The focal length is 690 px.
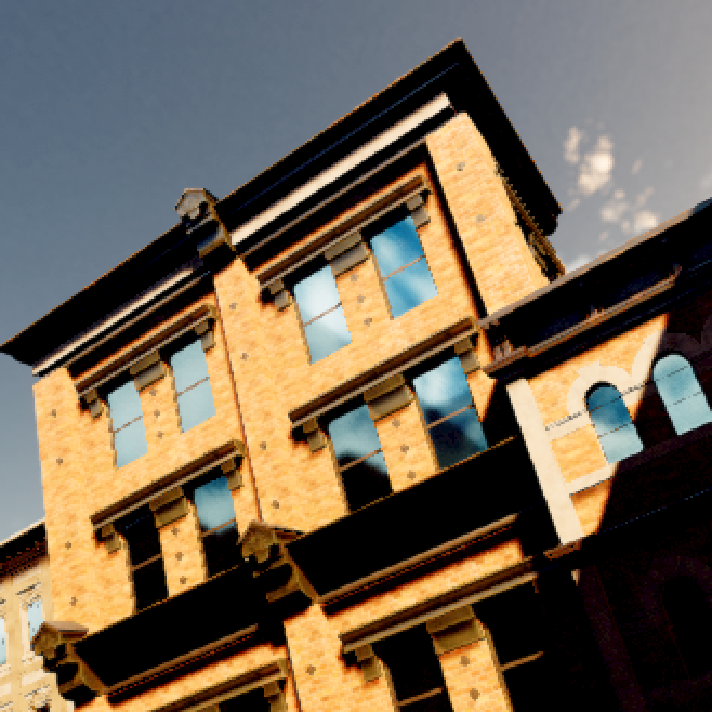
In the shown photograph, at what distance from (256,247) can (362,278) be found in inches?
101

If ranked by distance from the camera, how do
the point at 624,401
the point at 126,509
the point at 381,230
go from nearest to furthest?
the point at 624,401, the point at 381,230, the point at 126,509

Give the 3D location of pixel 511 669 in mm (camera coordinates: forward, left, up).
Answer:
(9221, -2186, -4479)

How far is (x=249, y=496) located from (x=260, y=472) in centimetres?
53

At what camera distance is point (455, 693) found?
9.46m

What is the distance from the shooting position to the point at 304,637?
11.0 metres

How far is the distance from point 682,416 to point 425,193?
6.29 metres

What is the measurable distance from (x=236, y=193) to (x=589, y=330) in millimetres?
7961

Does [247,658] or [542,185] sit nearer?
[247,658]

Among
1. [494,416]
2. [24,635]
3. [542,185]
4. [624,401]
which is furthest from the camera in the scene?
[24,635]

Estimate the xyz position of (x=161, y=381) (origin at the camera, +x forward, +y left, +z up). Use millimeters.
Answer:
(14995, 3801, -596)

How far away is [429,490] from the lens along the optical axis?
10.2 metres

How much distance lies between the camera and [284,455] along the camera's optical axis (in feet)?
41.0

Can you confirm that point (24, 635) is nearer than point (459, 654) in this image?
No

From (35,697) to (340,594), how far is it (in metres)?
14.0

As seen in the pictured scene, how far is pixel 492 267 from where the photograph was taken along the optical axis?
11.2m

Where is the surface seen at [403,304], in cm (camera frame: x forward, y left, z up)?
(1248, -87, 89)

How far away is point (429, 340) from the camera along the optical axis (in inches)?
452

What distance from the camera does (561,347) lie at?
9.55m

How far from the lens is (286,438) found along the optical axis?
42.1ft

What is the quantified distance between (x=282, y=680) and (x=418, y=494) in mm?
4030

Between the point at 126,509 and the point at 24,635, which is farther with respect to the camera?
the point at 24,635

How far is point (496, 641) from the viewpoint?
949cm
